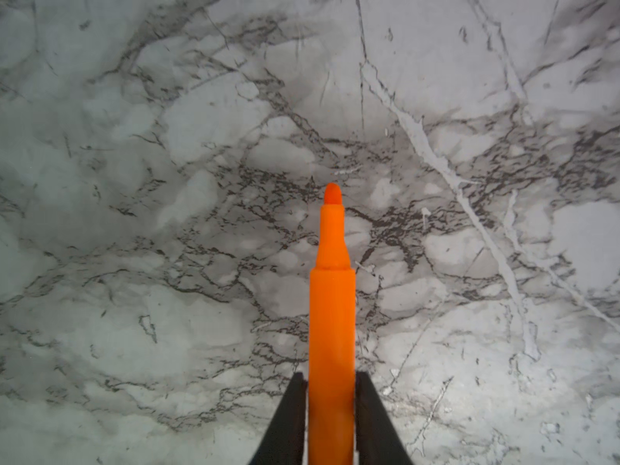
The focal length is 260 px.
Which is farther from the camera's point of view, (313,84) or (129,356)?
(129,356)

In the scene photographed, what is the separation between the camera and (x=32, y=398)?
167mm

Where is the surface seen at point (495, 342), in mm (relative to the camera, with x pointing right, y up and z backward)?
(91, -50, -121)

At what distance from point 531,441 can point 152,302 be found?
0.681 feet

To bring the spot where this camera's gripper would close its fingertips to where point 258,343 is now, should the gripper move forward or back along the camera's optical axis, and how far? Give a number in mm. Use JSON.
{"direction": "forward", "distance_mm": 47}

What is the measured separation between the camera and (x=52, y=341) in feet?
0.54

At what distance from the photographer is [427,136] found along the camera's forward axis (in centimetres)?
12.3

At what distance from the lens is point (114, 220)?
15.3 centimetres

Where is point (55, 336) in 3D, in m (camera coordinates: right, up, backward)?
(-0.149, -0.058, -0.163)

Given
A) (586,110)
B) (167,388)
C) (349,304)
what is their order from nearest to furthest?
(349,304) → (586,110) → (167,388)

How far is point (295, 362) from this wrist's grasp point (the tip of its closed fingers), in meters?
0.05

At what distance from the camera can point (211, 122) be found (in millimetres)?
141

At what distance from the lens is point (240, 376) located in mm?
144

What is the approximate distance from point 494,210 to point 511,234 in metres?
0.01

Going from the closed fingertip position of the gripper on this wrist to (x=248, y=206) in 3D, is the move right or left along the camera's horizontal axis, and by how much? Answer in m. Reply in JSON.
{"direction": "left", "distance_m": 0.038}

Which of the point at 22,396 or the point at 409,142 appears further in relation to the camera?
the point at 22,396

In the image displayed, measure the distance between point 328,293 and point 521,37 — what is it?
14.0 cm

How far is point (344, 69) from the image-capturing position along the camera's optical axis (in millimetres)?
128

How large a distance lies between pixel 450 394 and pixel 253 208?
0.13m

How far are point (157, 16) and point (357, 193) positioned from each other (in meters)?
0.14

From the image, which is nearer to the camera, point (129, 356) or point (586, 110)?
point (586, 110)

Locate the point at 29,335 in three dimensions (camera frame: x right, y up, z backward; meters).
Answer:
(-0.166, -0.058, -0.166)

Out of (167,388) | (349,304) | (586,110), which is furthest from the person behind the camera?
(167,388)

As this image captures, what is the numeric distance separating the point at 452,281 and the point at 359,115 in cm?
8.9

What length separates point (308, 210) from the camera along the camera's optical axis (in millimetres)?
134

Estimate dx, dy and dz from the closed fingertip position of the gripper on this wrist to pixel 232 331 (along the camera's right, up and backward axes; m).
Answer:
(-0.048, 0.001, -0.049)

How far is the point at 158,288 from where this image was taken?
0.492ft
